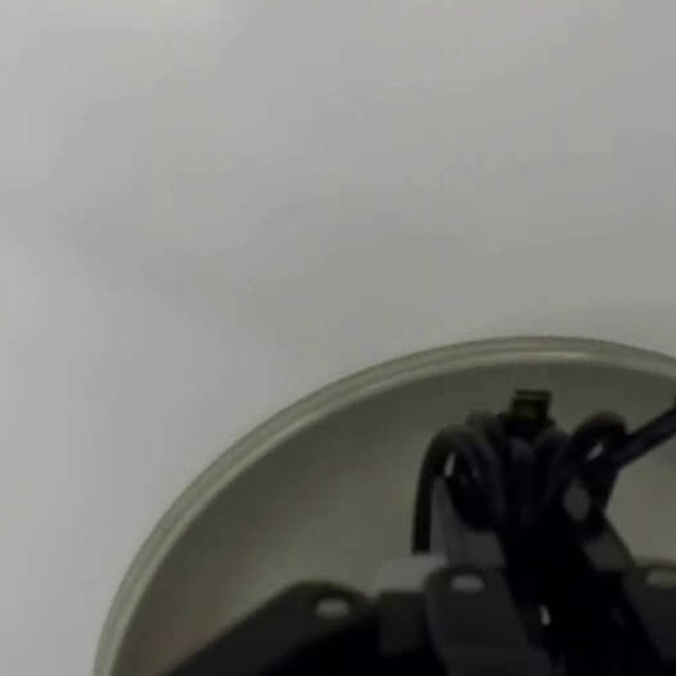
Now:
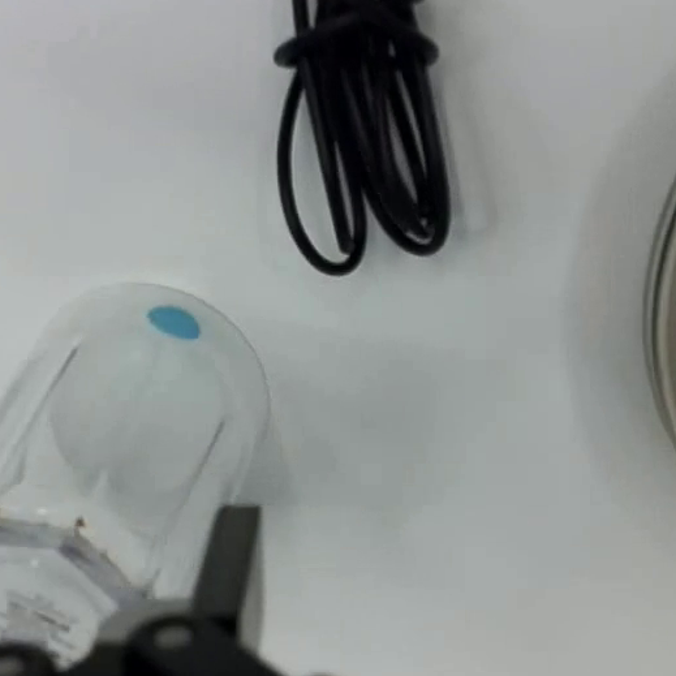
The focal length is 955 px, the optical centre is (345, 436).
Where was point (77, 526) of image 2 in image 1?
out of view
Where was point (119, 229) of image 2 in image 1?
out of view
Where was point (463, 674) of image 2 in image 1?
out of view
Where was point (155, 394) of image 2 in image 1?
out of view
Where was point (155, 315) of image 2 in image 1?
out of view
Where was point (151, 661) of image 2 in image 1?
on the gripper
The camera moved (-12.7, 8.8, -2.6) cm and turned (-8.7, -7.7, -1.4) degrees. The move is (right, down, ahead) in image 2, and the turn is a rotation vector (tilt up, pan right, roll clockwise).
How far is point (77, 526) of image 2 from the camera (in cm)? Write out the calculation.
Same point in image 1: out of view, so can't triangulate
Depth by eye ≈ 25.4 cm
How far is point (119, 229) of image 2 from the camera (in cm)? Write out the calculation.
Same point in image 1: out of view, so can't triangulate
Depth by eye ≈ 34.5 cm
